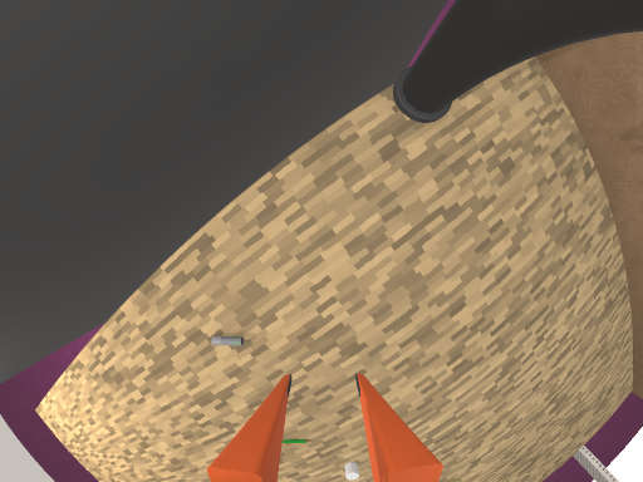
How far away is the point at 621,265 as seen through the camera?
15.73 inches

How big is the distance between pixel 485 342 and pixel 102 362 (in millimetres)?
744

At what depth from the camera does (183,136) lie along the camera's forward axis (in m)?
0.39

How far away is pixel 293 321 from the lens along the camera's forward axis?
412 mm

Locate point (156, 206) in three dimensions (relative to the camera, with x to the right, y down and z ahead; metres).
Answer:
(-0.354, -0.074, 0.536)

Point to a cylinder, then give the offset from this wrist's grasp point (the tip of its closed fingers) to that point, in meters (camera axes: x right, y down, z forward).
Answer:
[352, 471], offset (0.058, 0.363, 0.262)

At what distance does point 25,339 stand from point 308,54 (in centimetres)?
94.3

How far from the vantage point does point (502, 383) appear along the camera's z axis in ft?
1.40

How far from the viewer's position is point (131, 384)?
1.420 ft

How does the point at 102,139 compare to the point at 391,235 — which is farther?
the point at 391,235

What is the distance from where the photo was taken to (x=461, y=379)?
42.4 cm

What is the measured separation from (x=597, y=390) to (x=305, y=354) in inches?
32.54

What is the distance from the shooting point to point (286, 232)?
0.40 meters

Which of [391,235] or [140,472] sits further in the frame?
[140,472]

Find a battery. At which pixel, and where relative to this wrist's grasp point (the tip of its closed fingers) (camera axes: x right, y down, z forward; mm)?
(227, 340), offset (-145, 71, 244)

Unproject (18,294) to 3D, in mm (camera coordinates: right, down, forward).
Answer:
(-543, 96, 292)

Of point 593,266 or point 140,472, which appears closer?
point 593,266

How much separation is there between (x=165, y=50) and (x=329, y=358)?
460 mm

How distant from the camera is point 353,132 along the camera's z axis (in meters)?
0.38
